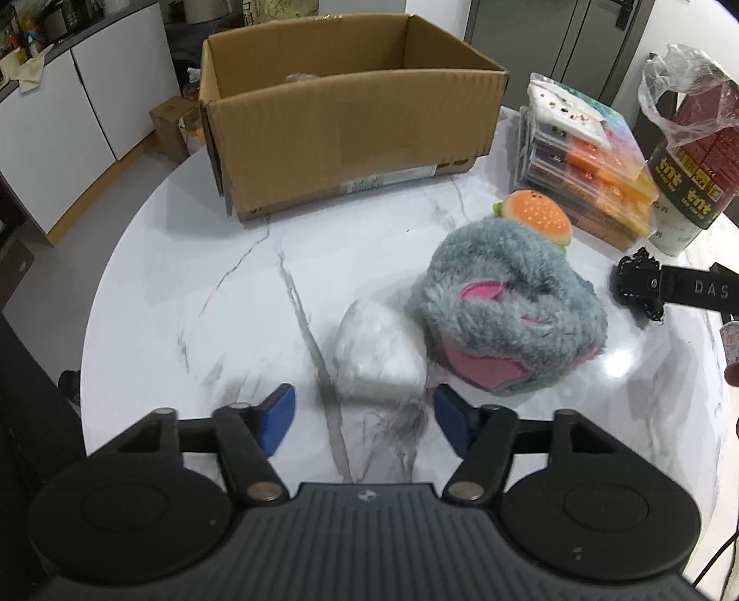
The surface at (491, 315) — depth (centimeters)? Close to 13.7 cm.
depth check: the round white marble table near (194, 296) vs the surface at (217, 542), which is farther My answer is the round white marble table near (194, 296).
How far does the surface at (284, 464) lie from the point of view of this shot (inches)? Depth: 6.1 in.
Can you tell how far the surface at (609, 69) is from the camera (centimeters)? Approximately 97.4 cm.
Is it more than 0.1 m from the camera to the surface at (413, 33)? yes
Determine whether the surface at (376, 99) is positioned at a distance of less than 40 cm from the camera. yes
